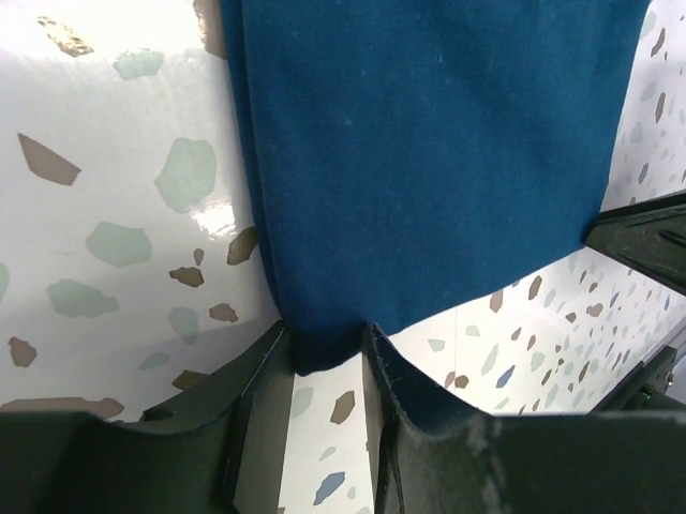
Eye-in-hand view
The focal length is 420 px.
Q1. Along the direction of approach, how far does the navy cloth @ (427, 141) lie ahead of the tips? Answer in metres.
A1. 0.056 metres

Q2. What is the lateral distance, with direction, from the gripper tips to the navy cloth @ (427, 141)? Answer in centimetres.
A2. Right by 3.8 centimetres

